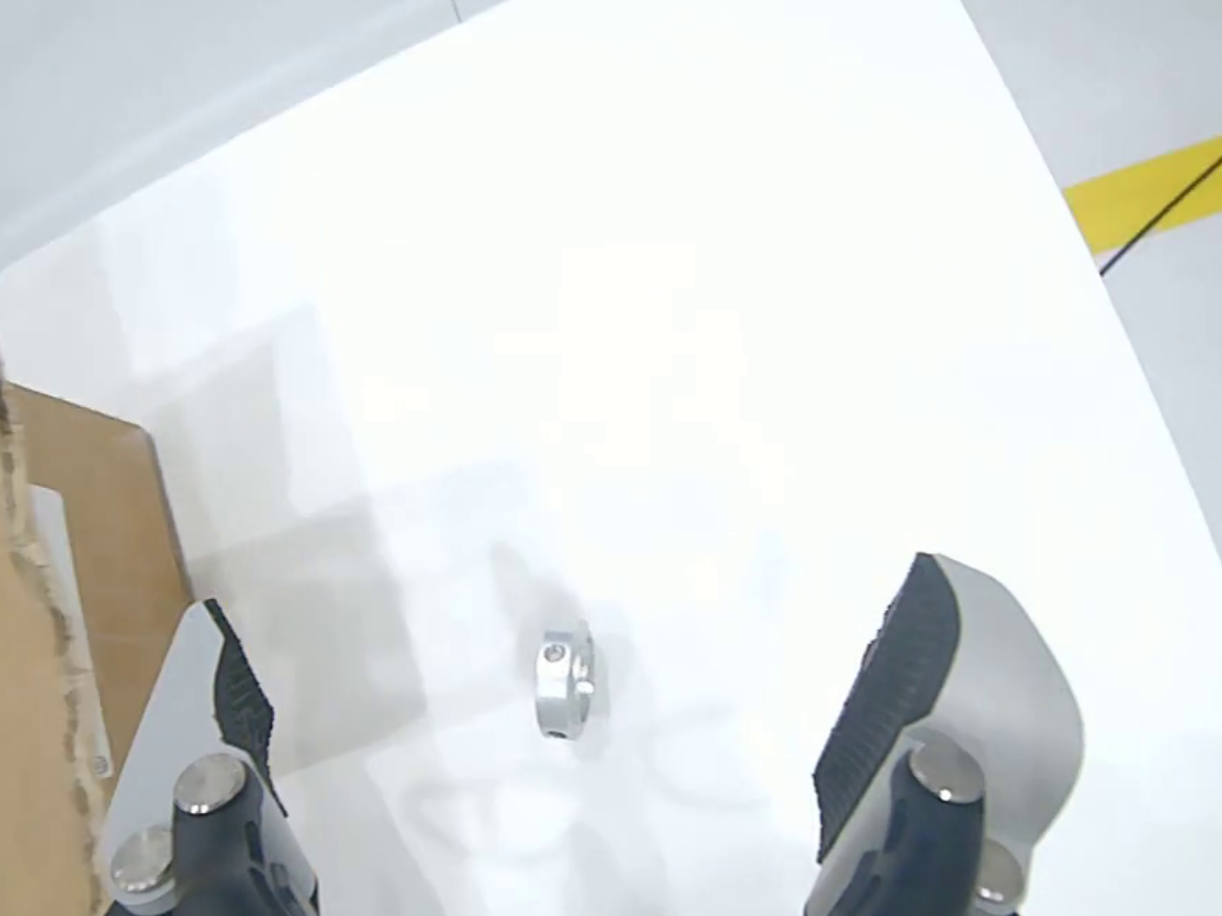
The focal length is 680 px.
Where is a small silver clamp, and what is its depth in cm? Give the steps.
Pixel: (566, 656)
Edge pixels: (564, 631), (564, 738)
Span in the image = 738 - 631 = 107 px
Physical span ≈ 4.2 cm
Depth = focal length · physical span / span in the image = 680 · 4.2 / 107 = 26.7 cm
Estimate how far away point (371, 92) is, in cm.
35.5
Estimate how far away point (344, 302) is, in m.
0.345
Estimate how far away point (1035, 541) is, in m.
0.273
